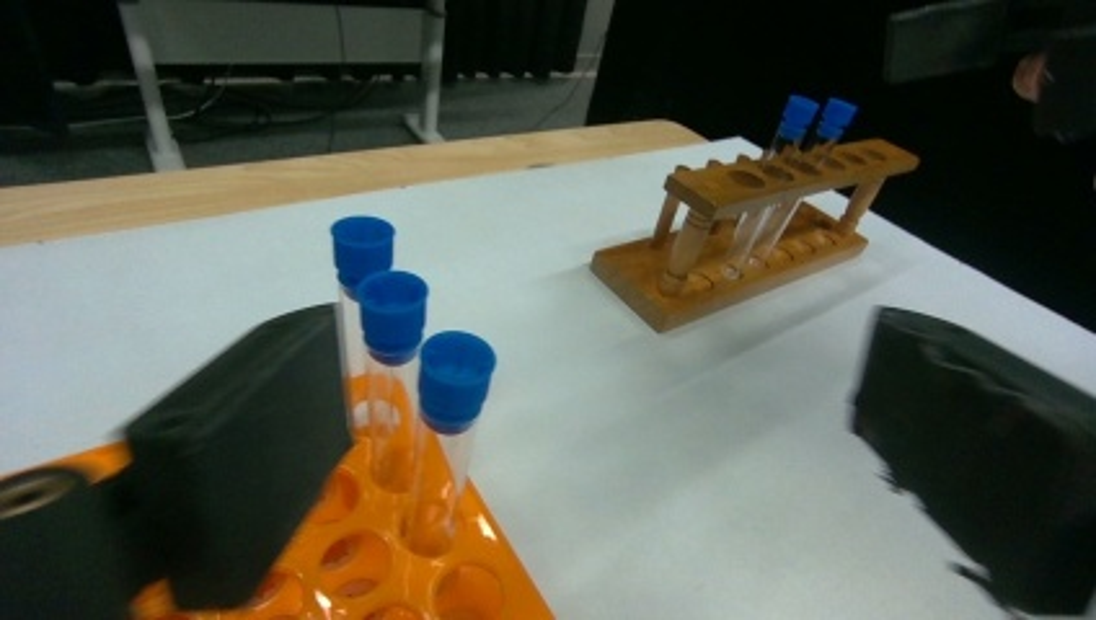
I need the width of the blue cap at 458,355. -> 1.4 cm
